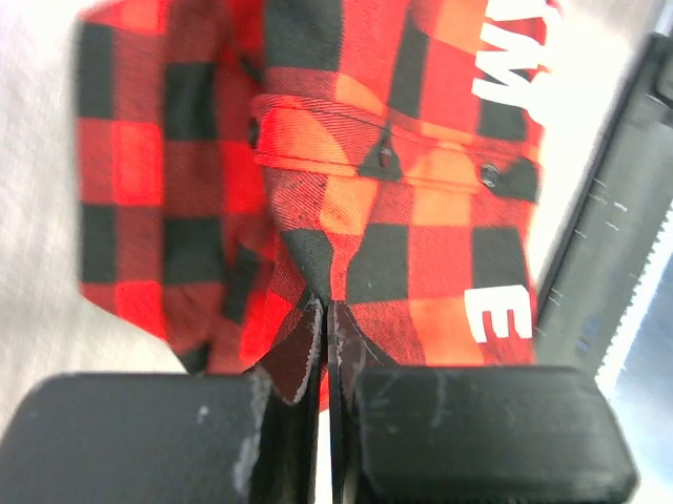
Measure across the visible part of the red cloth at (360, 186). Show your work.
Real size ≈ 24.4 cm
Endpoints: (81, 186), (536, 186)
Size in pixels = 536 - 81 = 455 px
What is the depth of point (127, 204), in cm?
20.6
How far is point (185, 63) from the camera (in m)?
0.202
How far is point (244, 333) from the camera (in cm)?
22.0
